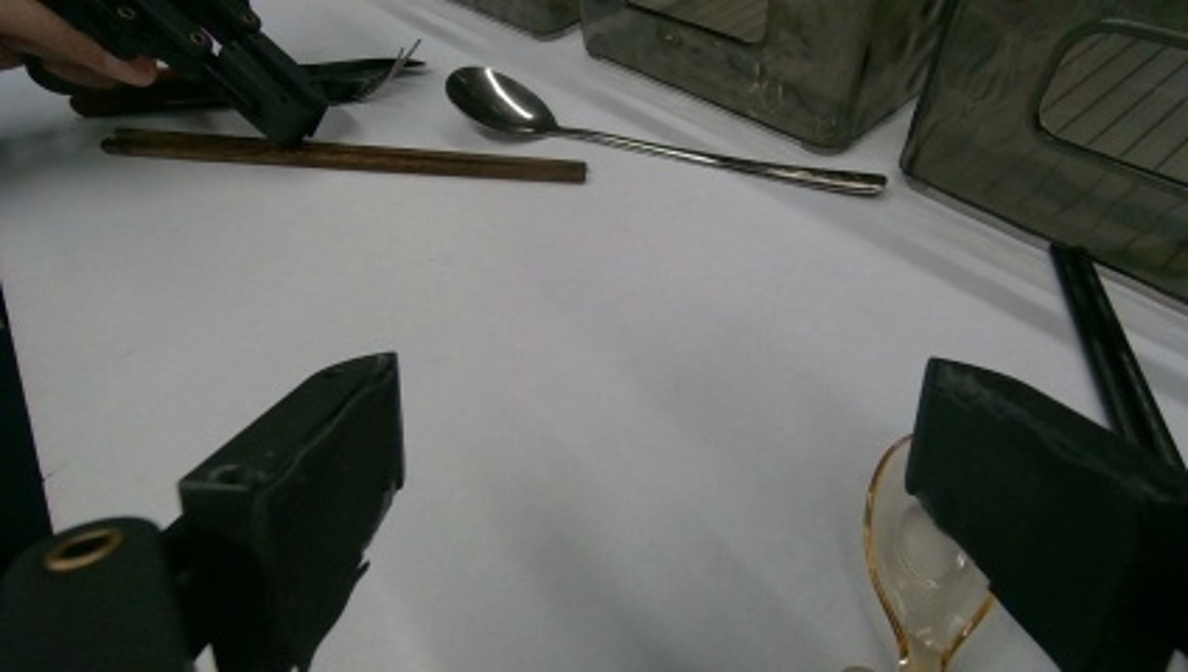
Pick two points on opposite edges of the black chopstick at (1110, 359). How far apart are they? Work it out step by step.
True size ≈ 1.2 cm
Edges: (1091, 369), (1132, 350)
Apparent size = sqrt((1132 - 1091)^2 + (369 - 350)^2) = 45 px
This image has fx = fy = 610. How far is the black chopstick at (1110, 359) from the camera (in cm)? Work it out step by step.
Depth = focal length * true size / apparent size = 610 * 1.2 / 45 = 16.3 cm
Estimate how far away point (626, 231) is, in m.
0.215
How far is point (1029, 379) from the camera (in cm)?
15.7
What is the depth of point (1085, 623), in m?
0.062
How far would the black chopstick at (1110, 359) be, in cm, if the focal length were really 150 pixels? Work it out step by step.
Depth = focal length * true size / apparent size = 150 * 1.2 / 45 = 4.0 cm
